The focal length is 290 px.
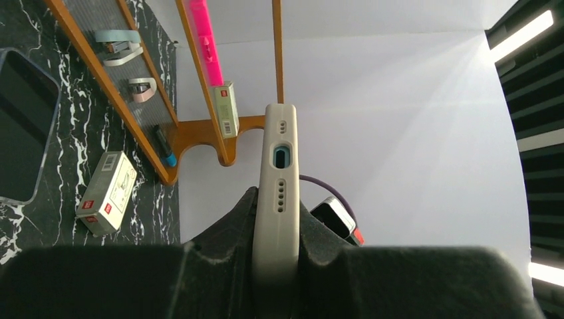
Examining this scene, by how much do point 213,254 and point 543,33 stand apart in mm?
2244

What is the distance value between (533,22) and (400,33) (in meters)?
1.326

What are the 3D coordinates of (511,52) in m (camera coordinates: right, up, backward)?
(1.438, 0.676, -1.741)

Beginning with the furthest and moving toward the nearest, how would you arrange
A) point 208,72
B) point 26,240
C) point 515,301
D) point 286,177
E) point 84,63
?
point 208,72
point 84,63
point 26,240
point 286,177
point 515,301

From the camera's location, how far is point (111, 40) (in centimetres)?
41.4

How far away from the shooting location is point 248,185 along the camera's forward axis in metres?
0.819

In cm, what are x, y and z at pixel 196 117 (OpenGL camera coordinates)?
(-23.4, 13.1, -84.0)

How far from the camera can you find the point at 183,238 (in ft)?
2.610

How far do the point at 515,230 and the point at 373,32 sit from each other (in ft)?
2.266

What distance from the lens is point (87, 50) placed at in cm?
38.6

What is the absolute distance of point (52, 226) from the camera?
0.334m

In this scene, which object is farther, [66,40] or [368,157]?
[368,157]

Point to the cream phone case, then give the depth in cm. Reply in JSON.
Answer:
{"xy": [278, 167], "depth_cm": 8.9}

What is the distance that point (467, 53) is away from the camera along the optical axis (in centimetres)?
85.7

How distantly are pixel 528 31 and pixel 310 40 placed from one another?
1556 mm

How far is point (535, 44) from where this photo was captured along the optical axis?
178.6 centimetres

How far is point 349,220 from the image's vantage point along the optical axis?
0.292m

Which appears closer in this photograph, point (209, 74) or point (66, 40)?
point (66, 40)
